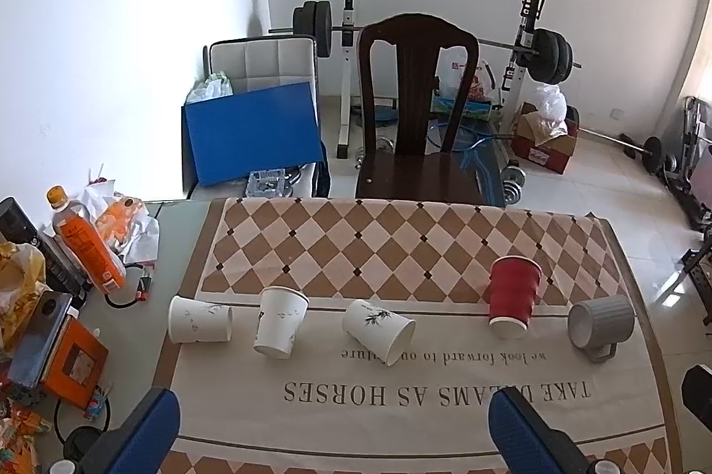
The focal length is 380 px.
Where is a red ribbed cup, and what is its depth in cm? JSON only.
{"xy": [511, 298], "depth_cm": 54.5}
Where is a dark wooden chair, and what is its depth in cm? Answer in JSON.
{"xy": [414, 121], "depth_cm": 131.9}
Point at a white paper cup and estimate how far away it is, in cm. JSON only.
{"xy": [200, 319], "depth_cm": 54.0}
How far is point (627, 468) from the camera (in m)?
0.416
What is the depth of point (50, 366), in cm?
42.3
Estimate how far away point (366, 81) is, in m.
1.219
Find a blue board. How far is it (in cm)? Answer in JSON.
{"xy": [252, 133], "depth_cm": 121.7}
